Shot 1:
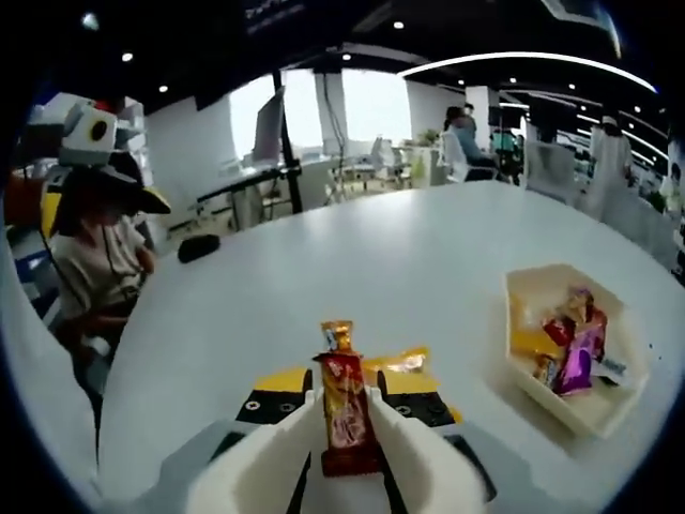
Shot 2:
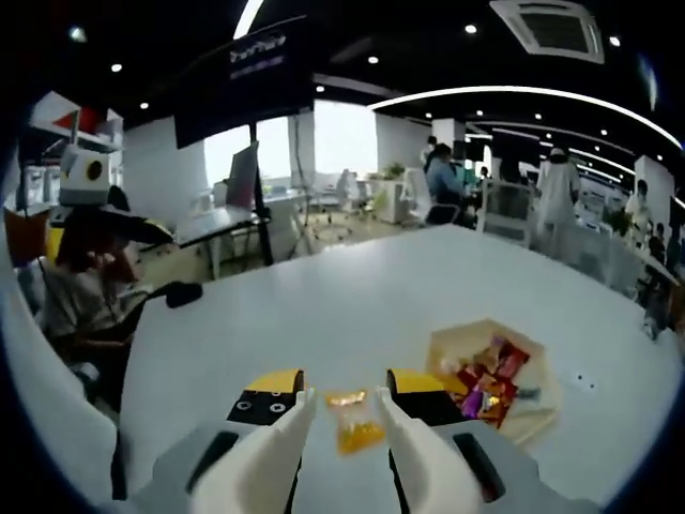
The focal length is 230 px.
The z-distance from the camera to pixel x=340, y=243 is 3.01 meters.
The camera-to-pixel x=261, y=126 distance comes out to 3.66 meters.
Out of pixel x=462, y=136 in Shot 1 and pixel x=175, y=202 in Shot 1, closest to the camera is pixel x=462, y=136 in Shot 1.
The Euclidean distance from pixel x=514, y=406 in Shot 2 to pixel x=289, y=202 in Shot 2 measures 2.14 meters.
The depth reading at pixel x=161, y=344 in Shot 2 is 0.29 meters.
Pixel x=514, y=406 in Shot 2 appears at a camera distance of 0.17 meters.
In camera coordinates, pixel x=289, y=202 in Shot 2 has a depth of 2.04 meters.
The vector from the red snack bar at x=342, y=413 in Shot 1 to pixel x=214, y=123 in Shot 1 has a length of 4.50 meters.
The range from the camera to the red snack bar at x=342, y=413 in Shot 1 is 0.10 meters.
